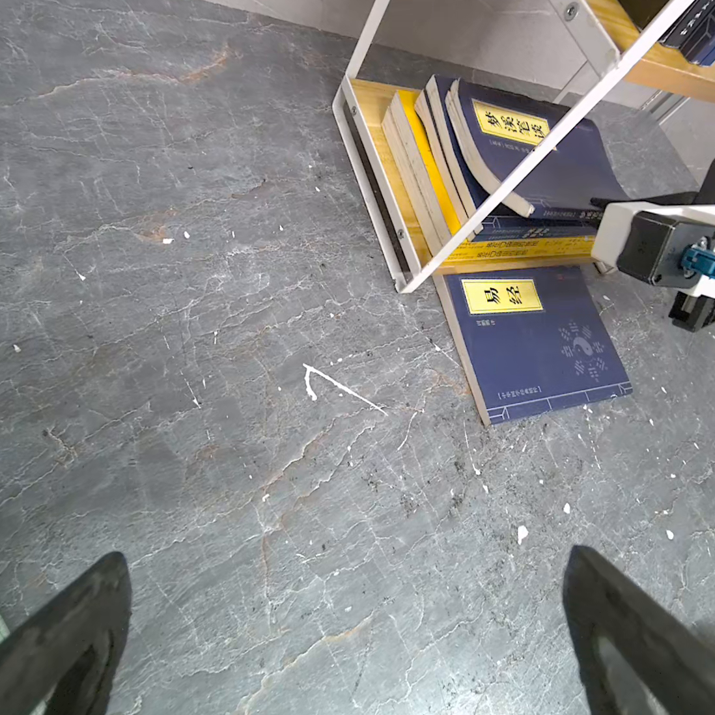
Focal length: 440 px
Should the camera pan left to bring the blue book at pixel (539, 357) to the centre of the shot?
no
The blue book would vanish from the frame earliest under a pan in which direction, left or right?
left
